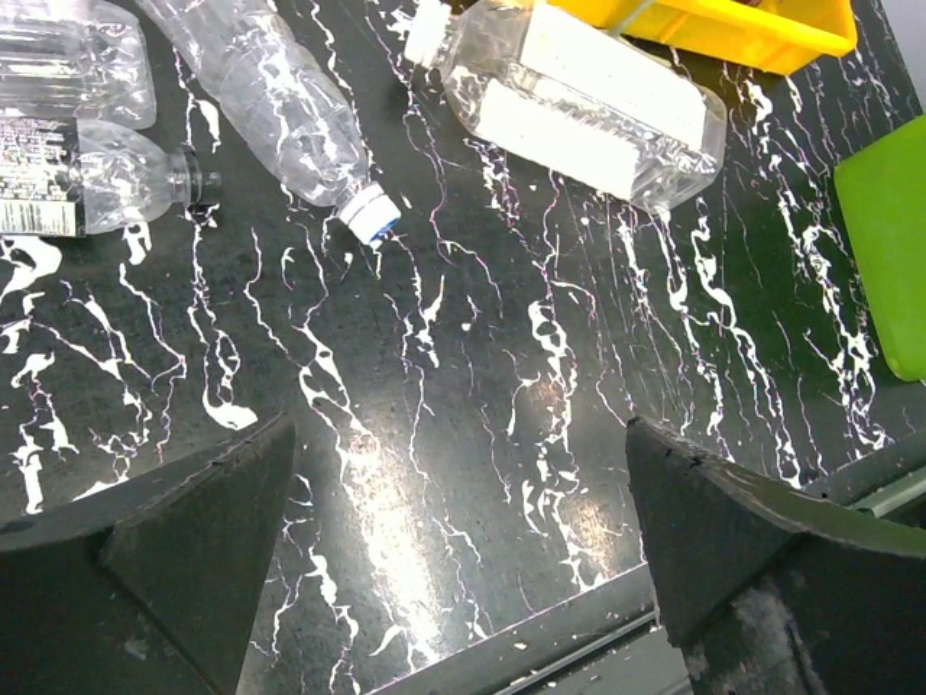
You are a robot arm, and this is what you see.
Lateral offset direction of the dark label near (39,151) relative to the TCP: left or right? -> left
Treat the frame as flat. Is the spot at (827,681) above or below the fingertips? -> below
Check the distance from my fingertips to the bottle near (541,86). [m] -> 0.281
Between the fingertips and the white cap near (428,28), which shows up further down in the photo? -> the fingertips
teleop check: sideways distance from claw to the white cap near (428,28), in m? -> 0.023 to the left
